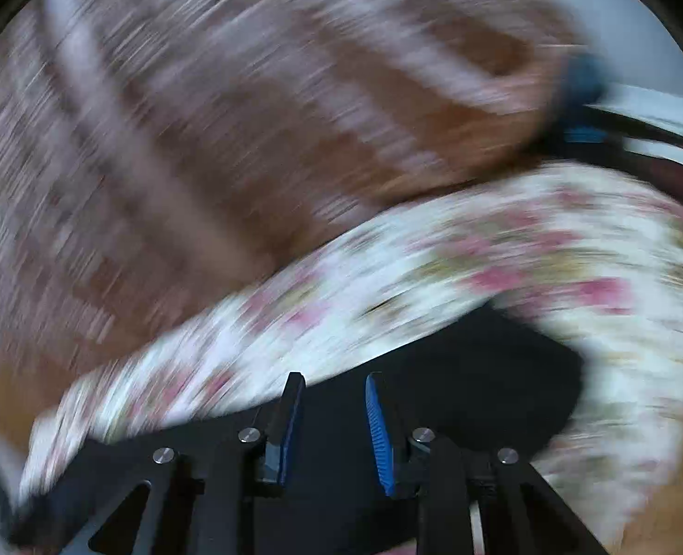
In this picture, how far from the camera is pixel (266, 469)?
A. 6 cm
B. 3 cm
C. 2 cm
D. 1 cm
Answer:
A.
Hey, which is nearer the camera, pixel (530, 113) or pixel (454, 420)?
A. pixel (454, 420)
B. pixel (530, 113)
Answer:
A.
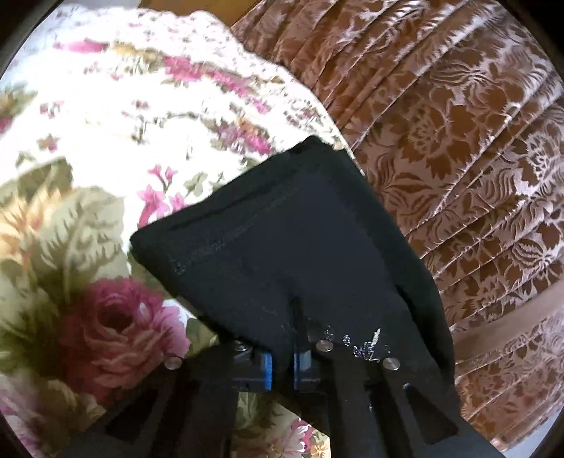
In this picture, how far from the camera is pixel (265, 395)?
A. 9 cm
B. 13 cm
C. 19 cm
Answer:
A.
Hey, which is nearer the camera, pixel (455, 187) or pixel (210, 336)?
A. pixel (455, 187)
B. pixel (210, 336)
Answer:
B.
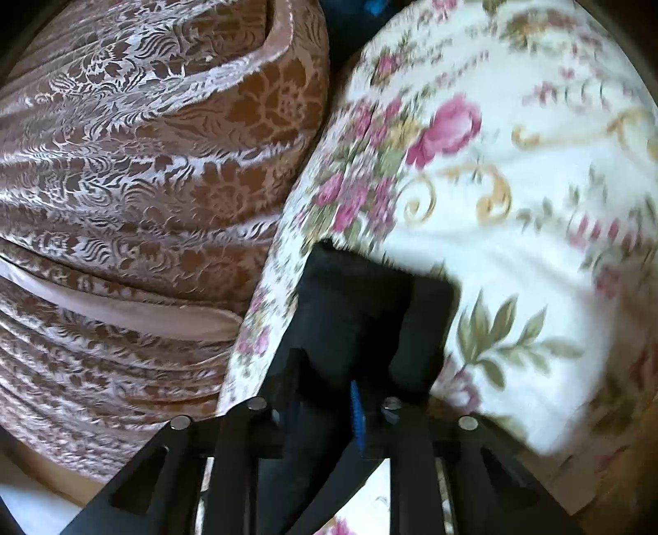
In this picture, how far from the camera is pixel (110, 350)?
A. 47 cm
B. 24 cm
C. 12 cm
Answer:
A.
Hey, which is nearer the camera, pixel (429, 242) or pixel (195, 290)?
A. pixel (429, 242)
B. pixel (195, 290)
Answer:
A.
